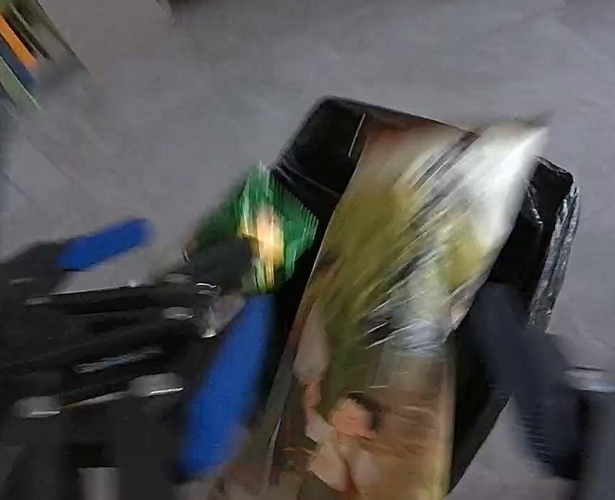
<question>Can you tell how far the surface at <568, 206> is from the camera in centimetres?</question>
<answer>Roughly 33.7 cm</answer>
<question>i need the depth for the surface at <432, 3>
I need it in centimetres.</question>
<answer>Roughly 84.7 cm</answer>
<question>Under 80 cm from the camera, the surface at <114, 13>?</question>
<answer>Nope</answer>
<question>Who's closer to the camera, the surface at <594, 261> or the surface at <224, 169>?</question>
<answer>The surface at <594, 261></answer>
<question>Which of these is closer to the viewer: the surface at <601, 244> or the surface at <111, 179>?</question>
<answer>The surface at <601, 244></answer>
